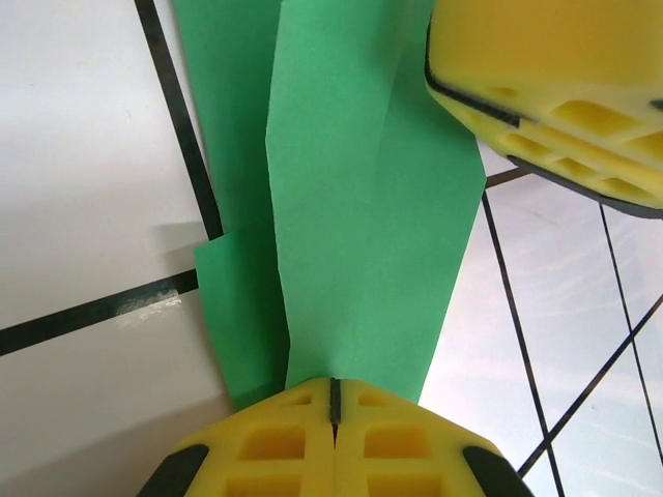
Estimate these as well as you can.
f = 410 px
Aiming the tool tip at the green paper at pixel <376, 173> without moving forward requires 1 cm right and 4 cm up.
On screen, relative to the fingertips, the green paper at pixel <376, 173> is higher.
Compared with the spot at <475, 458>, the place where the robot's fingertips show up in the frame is higher.
